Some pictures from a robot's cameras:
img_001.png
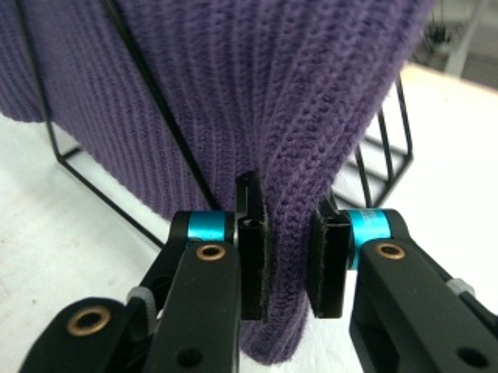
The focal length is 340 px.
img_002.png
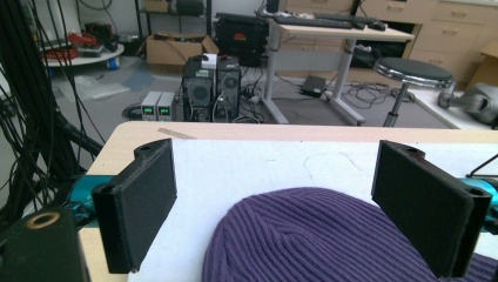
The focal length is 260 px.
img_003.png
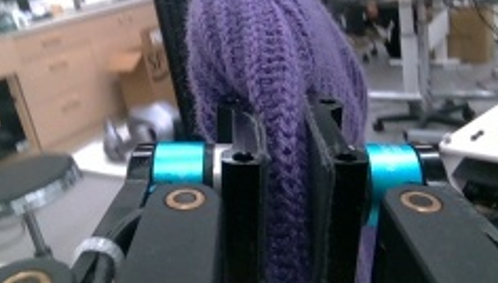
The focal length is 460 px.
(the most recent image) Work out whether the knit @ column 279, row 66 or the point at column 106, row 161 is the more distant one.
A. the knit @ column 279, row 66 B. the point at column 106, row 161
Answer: B
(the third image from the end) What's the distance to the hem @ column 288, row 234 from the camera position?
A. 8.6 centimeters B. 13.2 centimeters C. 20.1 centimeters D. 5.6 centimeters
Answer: A
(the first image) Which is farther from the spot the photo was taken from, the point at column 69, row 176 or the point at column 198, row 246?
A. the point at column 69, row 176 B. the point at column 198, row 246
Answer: A
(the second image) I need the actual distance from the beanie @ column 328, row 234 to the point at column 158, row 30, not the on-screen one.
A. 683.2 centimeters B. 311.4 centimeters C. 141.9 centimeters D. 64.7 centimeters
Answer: B
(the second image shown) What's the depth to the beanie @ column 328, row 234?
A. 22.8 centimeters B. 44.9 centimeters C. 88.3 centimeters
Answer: A
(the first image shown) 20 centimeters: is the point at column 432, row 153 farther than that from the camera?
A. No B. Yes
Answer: B
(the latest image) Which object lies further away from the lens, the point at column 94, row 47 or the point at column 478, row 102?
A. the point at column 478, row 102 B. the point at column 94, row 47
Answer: B
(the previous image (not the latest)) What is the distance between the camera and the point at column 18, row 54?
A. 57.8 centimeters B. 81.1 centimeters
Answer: B
